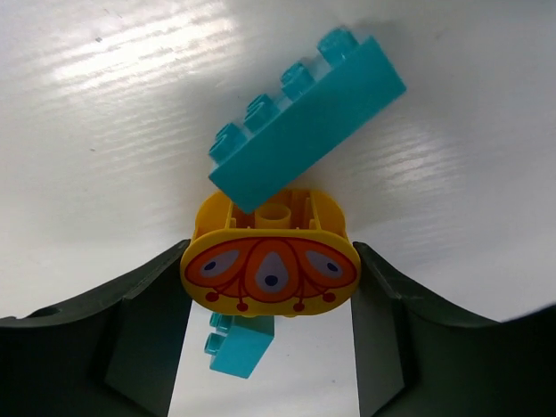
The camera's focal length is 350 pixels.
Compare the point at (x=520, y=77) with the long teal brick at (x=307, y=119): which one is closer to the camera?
The long teal brick at (x=307, y=119)
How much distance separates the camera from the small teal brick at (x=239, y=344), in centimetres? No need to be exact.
15 cm
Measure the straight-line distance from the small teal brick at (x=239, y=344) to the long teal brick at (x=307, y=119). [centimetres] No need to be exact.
10 cm
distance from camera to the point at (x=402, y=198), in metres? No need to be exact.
0.15 m
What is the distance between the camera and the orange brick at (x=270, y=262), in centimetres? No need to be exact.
12 cm
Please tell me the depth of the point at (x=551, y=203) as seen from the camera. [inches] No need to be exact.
6 in
